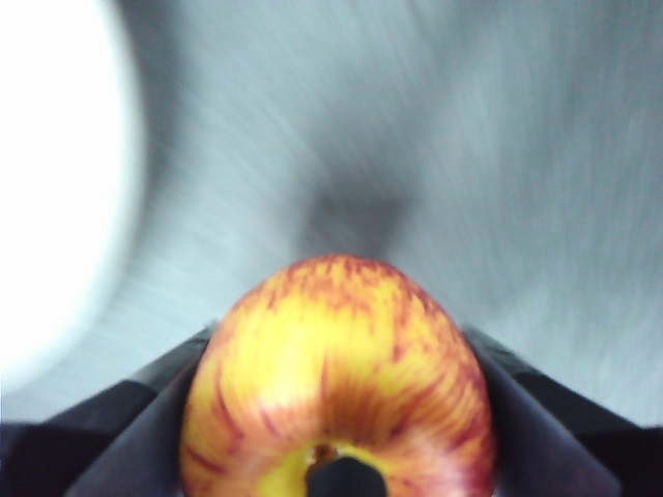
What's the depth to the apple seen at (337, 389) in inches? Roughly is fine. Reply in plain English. The apple seen at (337, 389) sits about 3 inches away.
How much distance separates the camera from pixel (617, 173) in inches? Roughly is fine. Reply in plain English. It's roughly 6 inches from the lens.
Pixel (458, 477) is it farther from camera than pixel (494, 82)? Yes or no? No
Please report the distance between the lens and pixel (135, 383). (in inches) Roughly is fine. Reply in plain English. It's about 4 inches away.
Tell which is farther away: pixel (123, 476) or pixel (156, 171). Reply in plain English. The farther one is pixel (156, 171).
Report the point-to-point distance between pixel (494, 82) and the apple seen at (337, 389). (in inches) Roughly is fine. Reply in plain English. Best guess: 5 inches.
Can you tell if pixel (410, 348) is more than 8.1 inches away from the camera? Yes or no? No
